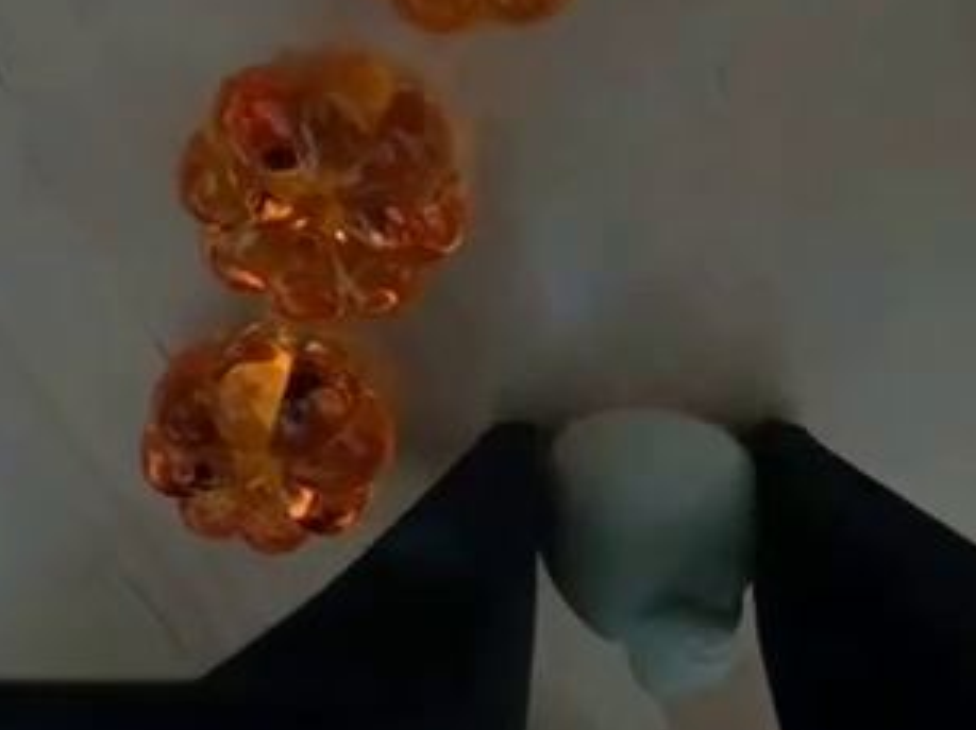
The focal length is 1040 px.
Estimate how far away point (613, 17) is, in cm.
8.2
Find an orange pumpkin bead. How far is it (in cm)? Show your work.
Position in the image: (266, 431)
Edge pixels: (154, 407), (381, 469)
Size in pixels = √((381 - 154)² + (469 - 407)²) = 235 px
Real size ≈ 2.1 cm
Depth = focal length · real size / size in pixels = 1040 · 2.1 / 235 = 9.3 cm
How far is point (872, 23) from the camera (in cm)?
8.3
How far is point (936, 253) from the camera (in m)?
0.09
